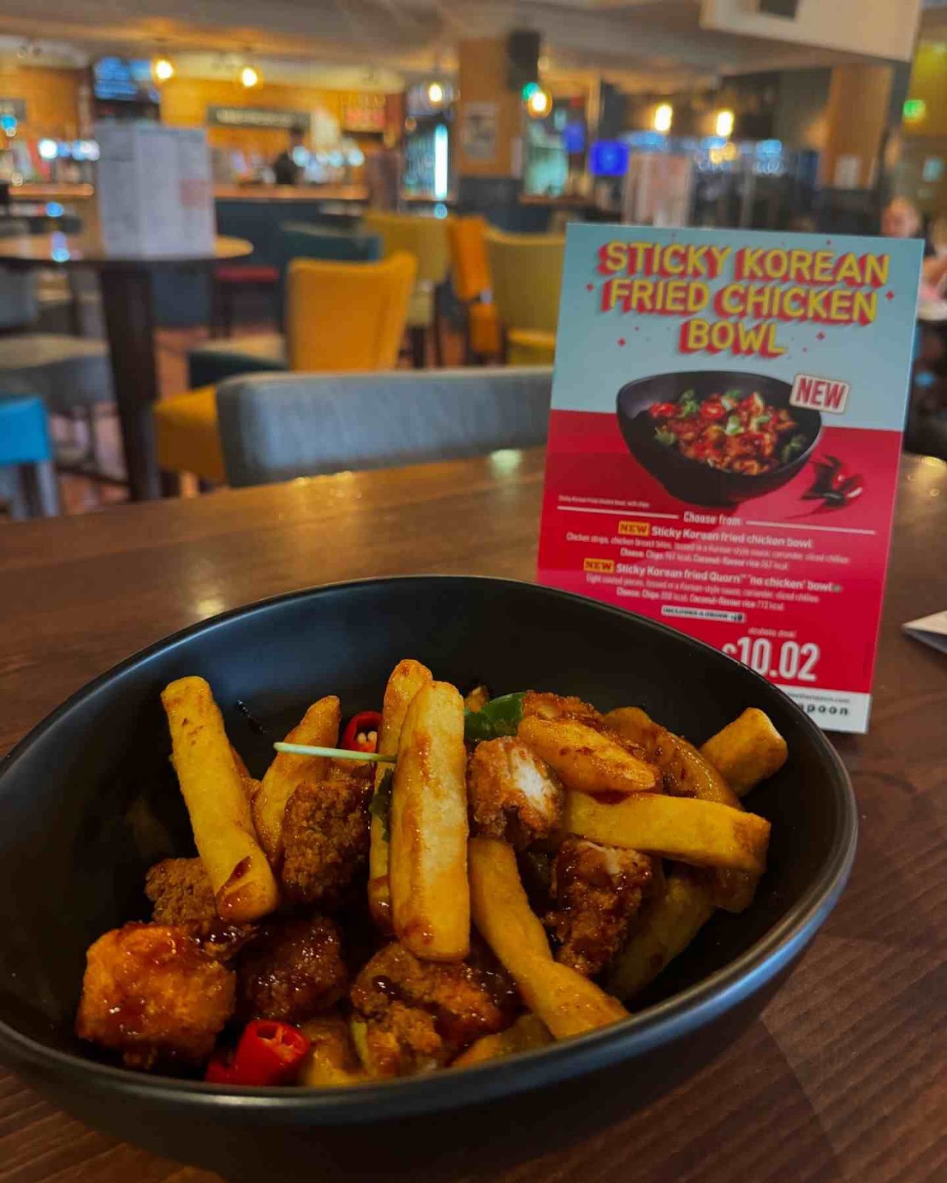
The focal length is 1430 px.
Prompt: Give me the range from the camera to the promotional table card located at <734, 441>.
Response: ~57.9cm

Prompt: Longest side of the promotional table card located at <734, 441> — how long?
Response: ~20.7cm

Prompt: Does the fried chicken piece located at <423, 1011> stretch wider than 2cm? (yes/no)
Response: Yes

Prompt: In the real world, how wide is the promotional table card located at <734, 441>?
Response: ~14.8cm

Prompt: How far into the scene is the fried chicken piece located at <423, 1011>, counting from the camera?
Response: ~40.5cm

